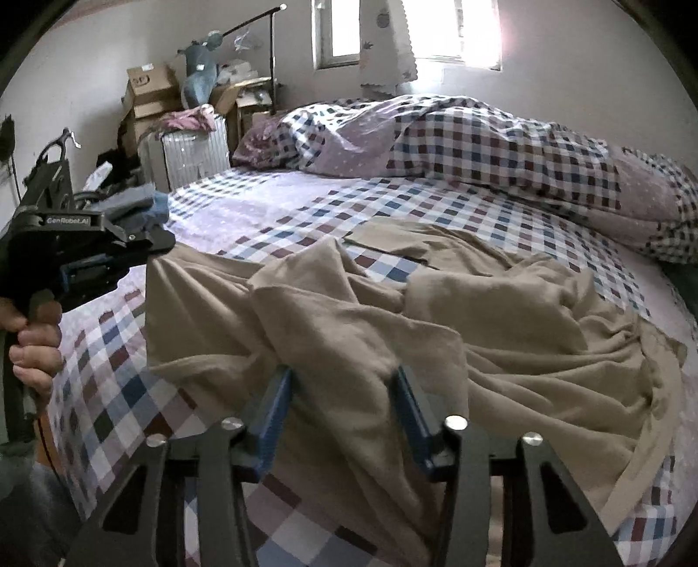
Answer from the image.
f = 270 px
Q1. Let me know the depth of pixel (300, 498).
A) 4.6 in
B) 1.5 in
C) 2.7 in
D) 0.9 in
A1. A) 4.6 in

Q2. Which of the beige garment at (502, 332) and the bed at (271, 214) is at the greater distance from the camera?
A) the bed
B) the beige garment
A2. A) the bed

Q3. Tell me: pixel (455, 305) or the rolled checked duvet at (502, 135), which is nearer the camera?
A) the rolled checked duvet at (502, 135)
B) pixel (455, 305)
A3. B) pixel (455, 305)

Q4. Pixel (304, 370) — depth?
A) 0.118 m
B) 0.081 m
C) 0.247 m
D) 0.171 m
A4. A) 0.118 m

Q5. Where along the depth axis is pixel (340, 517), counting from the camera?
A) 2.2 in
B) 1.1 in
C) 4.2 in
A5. C) 4.2 in

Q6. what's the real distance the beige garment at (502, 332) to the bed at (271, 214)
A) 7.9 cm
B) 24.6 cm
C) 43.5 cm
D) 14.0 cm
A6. C) 43.5 cm

